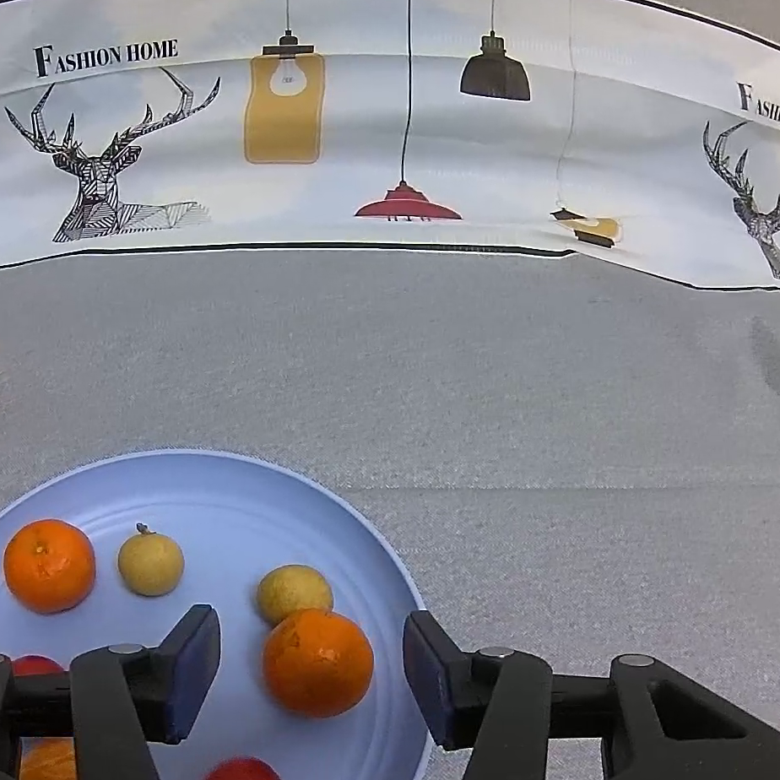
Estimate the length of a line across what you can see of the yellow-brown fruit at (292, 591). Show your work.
Physical size: about 2.9 cm
Endpoints: (255, 603), (326, 581)
Apparent size = sqrt((326 - 255)^2 + (603 - 581)^2) = 74 px
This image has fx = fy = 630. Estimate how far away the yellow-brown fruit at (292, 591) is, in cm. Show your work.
Depth = focal length * physical size / apparent size = 630 * 2.9 / 74 = 24.7 cm
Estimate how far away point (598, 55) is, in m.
0.400
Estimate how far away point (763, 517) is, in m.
0.275
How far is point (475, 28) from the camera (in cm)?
40.3
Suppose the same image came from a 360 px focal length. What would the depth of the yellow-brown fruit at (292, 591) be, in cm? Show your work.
Depth = focal length * physical size / apparent size = 360 * 2.9 / 74 = 14.1 cm
